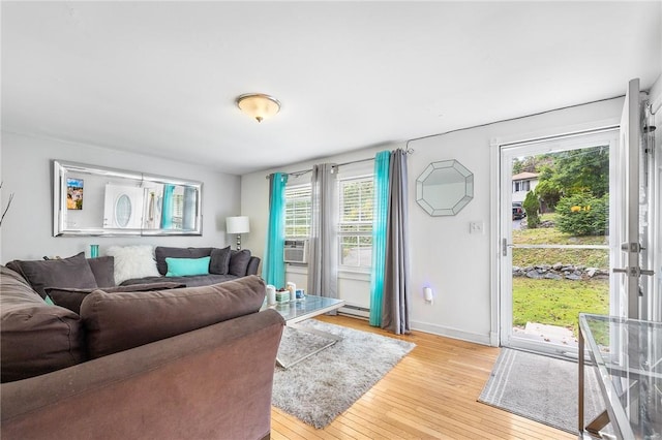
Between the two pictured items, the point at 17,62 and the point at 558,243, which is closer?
the point at 17,62

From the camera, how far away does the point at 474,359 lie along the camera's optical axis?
8.42 feet

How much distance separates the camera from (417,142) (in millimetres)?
3436

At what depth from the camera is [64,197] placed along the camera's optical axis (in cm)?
348

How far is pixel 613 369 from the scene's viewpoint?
3.71ft

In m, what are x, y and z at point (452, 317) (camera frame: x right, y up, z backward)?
(1.33, -1.07, -3.12)

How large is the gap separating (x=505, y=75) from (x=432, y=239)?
177cm

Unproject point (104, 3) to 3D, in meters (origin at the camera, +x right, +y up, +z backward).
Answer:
(-1.11, 1.06, -1.40)

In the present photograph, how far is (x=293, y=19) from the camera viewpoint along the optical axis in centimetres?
151

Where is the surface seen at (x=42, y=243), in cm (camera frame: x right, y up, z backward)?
(-337, -27, -334)

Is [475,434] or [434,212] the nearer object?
[475,434]

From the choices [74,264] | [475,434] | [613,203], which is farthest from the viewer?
[74,264]

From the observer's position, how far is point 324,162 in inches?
167

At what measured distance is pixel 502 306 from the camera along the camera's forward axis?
2.89 m

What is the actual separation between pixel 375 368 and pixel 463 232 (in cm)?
169

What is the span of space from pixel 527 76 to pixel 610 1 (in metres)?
0.66

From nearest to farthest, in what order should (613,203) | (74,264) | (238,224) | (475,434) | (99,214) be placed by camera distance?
(475,434)
(613,203)
(74,264)
(99,214)
(238,224)

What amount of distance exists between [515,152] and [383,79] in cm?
174

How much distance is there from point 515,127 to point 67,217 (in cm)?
519

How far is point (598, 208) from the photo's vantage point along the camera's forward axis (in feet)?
8.30

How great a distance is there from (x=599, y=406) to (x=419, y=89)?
2.38 meters

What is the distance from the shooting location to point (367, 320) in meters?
3.70
